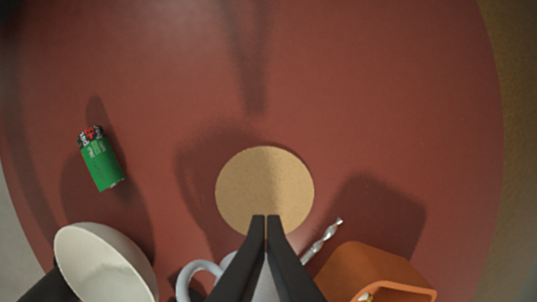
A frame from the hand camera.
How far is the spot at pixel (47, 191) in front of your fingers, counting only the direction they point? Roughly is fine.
Approx. 6 centimetres.
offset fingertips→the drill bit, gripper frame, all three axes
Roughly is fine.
Travel 6 centimetres to the right, 6 centimetres down and 6 centimetres forward.
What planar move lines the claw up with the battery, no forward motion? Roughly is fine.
Slide 16 centimetres to the left and 4 centimetres up.
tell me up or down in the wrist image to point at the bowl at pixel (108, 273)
Down, in its own frame.
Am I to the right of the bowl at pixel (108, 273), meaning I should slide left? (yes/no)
Yes.
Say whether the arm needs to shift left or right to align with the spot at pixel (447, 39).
From what I can see, right.
